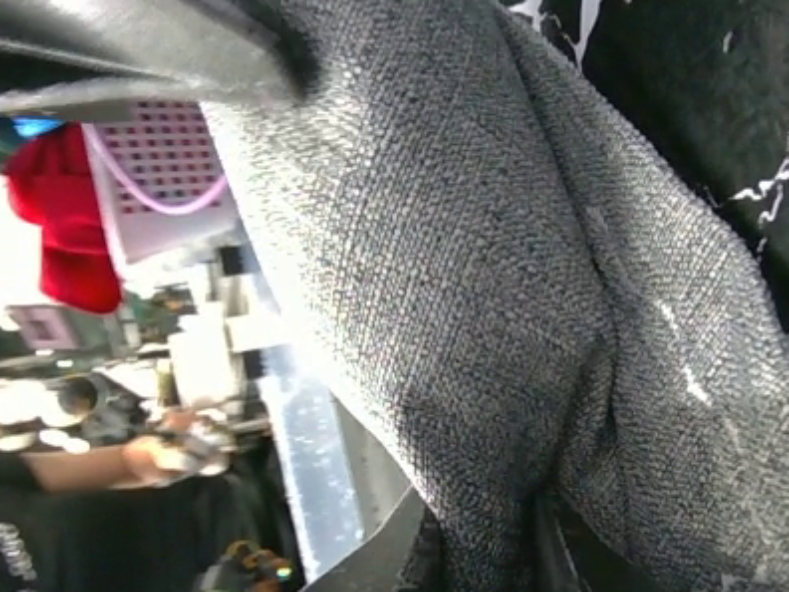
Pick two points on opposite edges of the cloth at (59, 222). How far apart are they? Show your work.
True size ≈ 13.7 cm
Edges: (39, 136), (81, 309)
Apparent size = √((81 - 39)² + (309 - 136)²) = 178 px
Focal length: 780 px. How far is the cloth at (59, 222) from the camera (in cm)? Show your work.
Depth = focal length × true size / apparent size = 780 × 13.7 / 178 = 60.0 cm
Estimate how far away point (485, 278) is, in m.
0.11
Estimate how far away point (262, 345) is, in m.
0.78
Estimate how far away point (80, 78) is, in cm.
11.9
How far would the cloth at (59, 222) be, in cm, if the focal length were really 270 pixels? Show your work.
Depth = focal length × true size / apparent size = 270 × 13.7 / 178 = 20.8 cm
